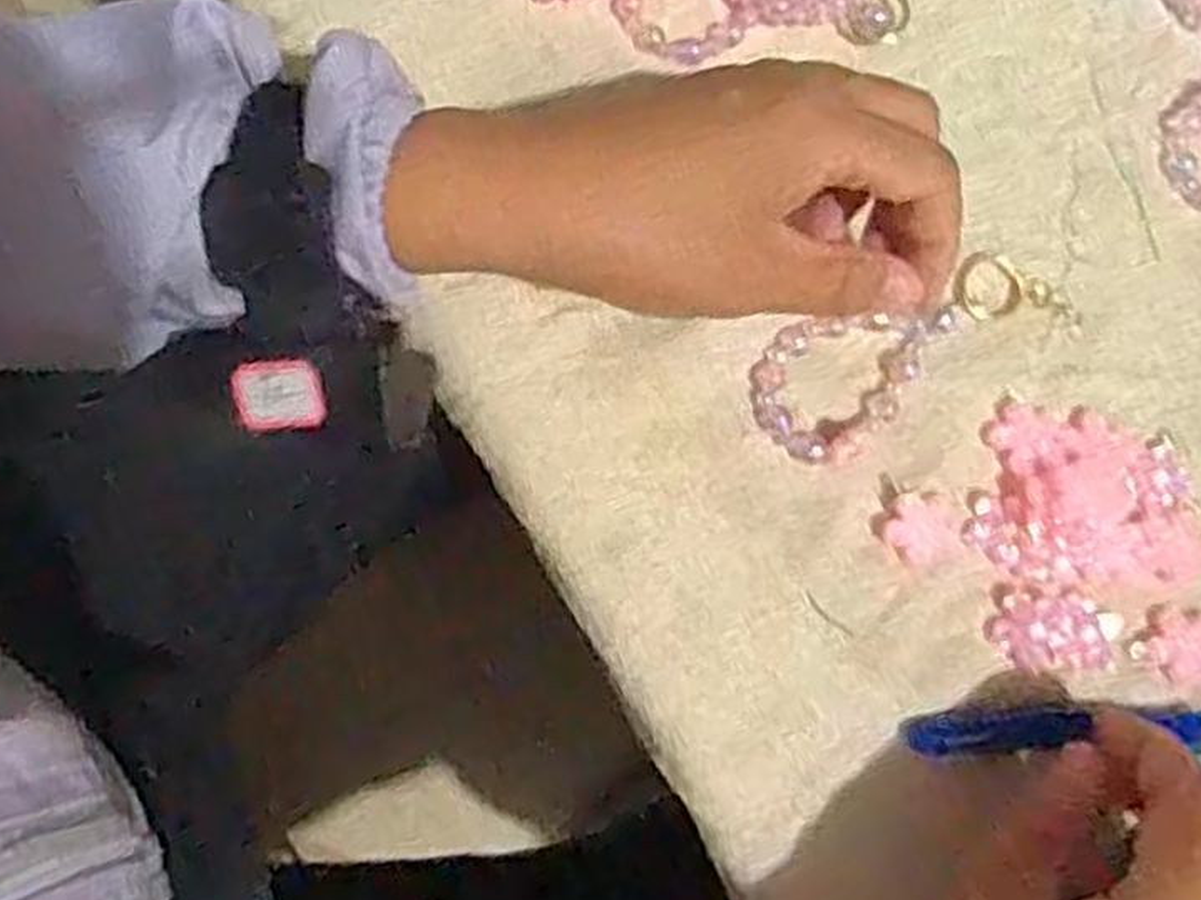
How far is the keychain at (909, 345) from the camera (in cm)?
38.3
